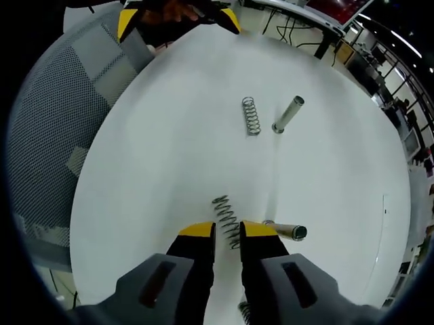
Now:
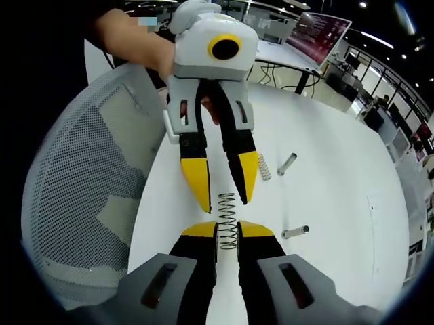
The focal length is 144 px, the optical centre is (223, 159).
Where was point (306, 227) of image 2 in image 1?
[303, 229]
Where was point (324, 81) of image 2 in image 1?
[345, 66]
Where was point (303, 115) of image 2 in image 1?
[320, 76]
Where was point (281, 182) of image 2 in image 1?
[276, 142]
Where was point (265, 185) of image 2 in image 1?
[251, 140]
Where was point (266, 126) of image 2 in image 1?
[268, 73]
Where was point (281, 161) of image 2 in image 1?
[279, 114]
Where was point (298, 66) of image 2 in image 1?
[317, 19]
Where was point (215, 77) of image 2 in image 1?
out of view
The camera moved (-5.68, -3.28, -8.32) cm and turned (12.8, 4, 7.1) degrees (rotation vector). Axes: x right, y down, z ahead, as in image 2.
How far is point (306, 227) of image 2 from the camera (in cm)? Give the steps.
Same point in image 1: (303, 229)
Lens distortion: too large to triangulate
Estimated depth ≈ 15.2 cm
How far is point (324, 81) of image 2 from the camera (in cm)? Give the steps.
Same point in image 1: (345, 66)
Lens distortion: too large to triangulate
Estimated depth ≈ 347.6 cm
